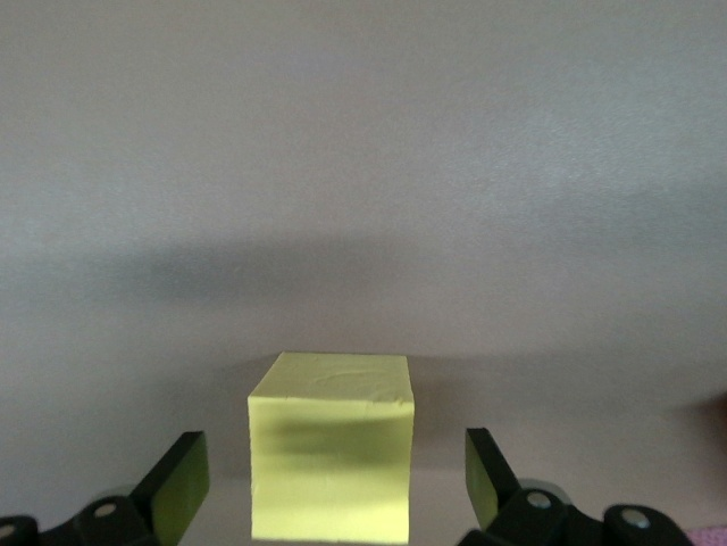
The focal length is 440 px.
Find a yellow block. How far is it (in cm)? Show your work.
Pixel: (332, 415)
Edges: (251, 445), (410, 450)
Apparent size = sqrt((410 - 251)^2 + (450 - 445)^2) = 159 px
Actual size: about 6.0 cm
Depth = focal length * actual size / apparent size = 440 * 6.0 / 159 = 16.6 cm
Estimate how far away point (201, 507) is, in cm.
23.9
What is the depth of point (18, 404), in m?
0.24
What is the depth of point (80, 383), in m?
0.23
